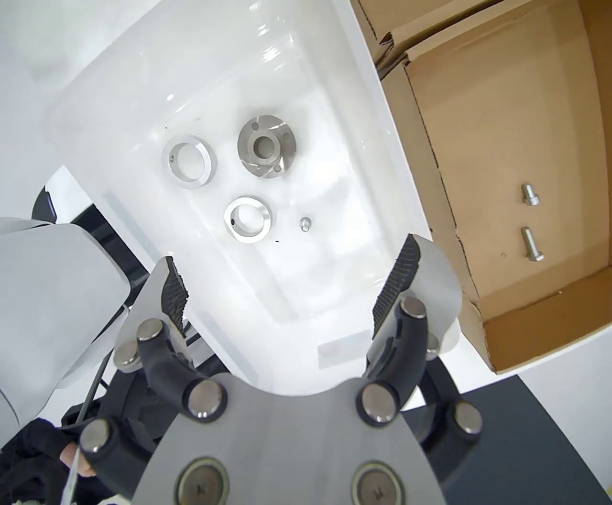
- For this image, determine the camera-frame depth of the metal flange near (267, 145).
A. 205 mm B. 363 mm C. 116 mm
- A. 205 mm
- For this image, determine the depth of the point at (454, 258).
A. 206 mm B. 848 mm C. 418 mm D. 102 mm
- A. 206 mm
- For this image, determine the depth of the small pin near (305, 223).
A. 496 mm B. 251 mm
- B. 251 mm
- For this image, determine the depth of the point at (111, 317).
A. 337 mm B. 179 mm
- A. 337 mm
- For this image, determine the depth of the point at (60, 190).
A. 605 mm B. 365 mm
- A. 605 mm
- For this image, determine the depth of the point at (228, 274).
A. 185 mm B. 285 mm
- B. 285 mm
